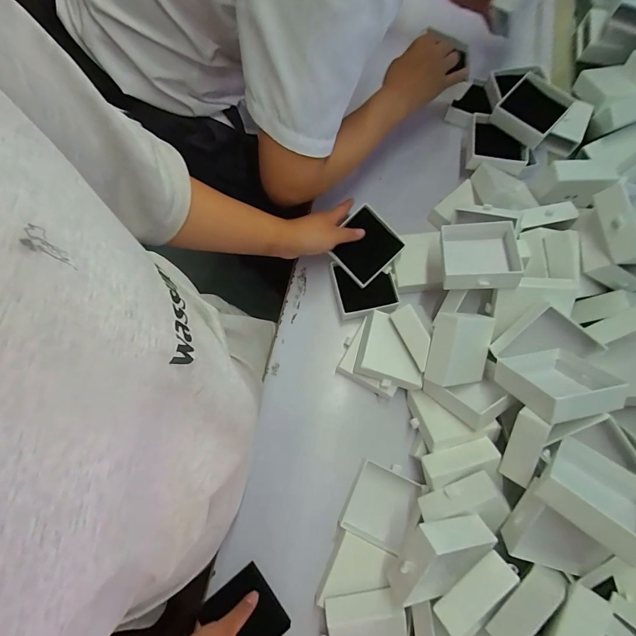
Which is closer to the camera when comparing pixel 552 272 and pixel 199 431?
pixel 199 431

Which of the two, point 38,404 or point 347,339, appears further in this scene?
point 347,339

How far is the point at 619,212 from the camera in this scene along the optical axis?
16.31 inches

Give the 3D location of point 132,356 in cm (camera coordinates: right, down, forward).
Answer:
(-9.7, 2.0, 18.4)

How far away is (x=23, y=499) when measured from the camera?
0.150 metres

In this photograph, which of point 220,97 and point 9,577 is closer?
point 9,577

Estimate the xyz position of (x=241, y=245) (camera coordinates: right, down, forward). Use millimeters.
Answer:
(-97, -93, 447)

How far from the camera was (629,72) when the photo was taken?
0.676 meters

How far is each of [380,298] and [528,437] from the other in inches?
10.27

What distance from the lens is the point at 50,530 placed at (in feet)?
0.504

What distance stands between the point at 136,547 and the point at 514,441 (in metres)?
0.377

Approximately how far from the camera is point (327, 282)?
571mm

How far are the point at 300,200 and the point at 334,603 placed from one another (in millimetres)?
492

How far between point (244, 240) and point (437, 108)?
516 millimetres

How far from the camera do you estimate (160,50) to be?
0.413 meters

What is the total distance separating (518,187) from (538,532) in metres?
0.532

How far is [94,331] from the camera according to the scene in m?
0.171

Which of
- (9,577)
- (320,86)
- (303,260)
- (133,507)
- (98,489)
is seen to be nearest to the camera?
(9,577)

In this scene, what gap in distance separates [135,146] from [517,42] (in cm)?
81.4

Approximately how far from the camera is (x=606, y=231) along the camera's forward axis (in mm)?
429

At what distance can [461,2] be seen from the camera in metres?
0.679

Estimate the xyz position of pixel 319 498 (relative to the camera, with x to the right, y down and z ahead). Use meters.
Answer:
(0.002, 0.258, 0.502)

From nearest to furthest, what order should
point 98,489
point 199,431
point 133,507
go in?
point 98,489 → point 133,507 → point 199,431
